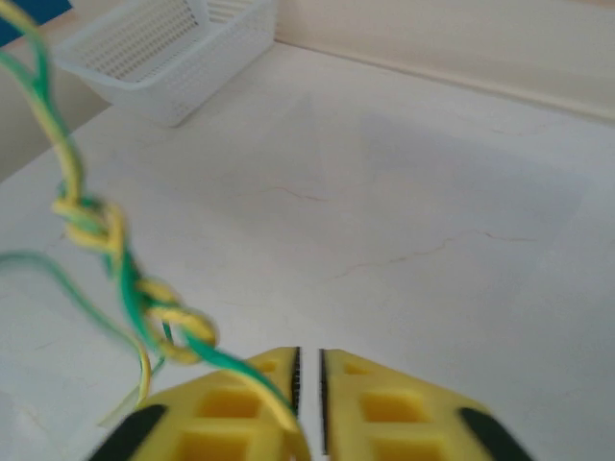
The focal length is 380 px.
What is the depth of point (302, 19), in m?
0.679
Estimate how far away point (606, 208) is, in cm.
39.9
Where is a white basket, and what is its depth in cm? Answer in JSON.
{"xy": [155, 57], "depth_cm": 72.9}
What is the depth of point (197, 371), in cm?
36.4
